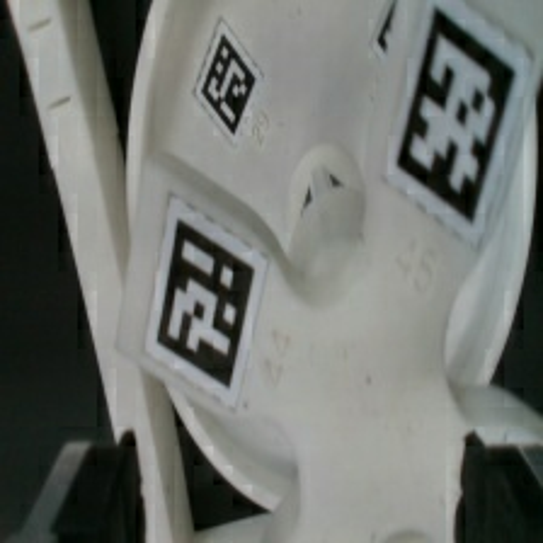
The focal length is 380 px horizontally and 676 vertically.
Give the 3D distance separating the spot at pixel 316,352 and the spot at pixel 512,279. [m] Round it.

0.15 m

Order the spot at pixel 512,279 and the spot at pixel 524,112 by distance to the camera: which is closest?

the spot at pixel 524,112

So how much further back is the spot at pixel 279,110 than the spot at pixel 316,352, then? [m] Round it.

0.10 m

In terms of distance to the camera, which is greater: the spot at pixel 374,423 or the spot at pixel 122,229?

the spot at pixel 122,229

How far back from the lens is the spot at pixel 260,212? [m] Round it.

0.21 m

Distance of the spot at pixel 260,212 relative to the spot at pixel 279,110? [m] Round it.

0.03 m

How far is it from the spot at pixel 122,229 over to the spot at pixel 524,112? [m] Round it.

0.18 m

